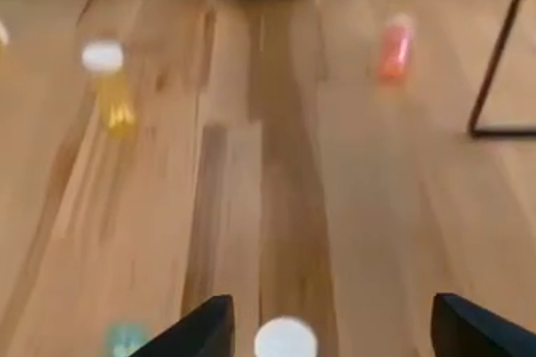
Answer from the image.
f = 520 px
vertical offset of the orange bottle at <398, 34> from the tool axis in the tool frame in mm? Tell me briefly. 53 millimetres up relative to the gripper axis.
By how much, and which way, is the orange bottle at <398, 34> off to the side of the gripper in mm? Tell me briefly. It's 81 millimetres to the right.
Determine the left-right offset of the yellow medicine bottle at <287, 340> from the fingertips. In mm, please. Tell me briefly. About 13 millimetres to the left.
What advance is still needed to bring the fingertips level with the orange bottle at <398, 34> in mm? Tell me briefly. Around 389 millimetres to go.
